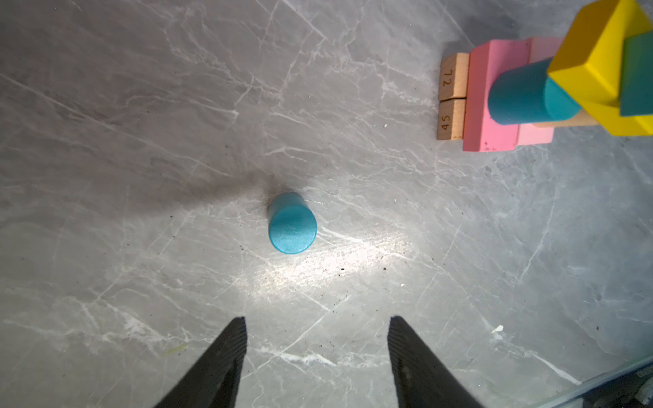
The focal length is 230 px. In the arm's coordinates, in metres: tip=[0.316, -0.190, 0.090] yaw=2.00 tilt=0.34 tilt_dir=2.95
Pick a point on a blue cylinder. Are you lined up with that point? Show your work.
Blue cylinder: pixel (522, 96)
Spot straight below the gripper: (294, 253)
Error right in the picture ≈ 0.117 m
Error up in the picture ≈ 0.095 m
Picture right, in the arm's axes = (cos(yaw), sin(yaw)) = (cos(2.00), sin(2.00)) = (-0.416, 0.909)
Picture up, in the arm's axes = (-sin(yaw), cos(yaw)) = (-0.909, -0.416)
Move = error right × picture right + error up × picture up = 0.117 × (-0.416, 0.909) + 0.095 × (-0.909, -0.416) = (-0.135, 0.067) m
New position = tip + move = (0.316, -0.190) + (-0.135, 0.067) = (0.181, -0.123) m
Length of the move = √((-0.135)² + 0.067²) = 0.151 m
Lined up (within 0.02 m)? 0.151 ≥ 0.02, so no
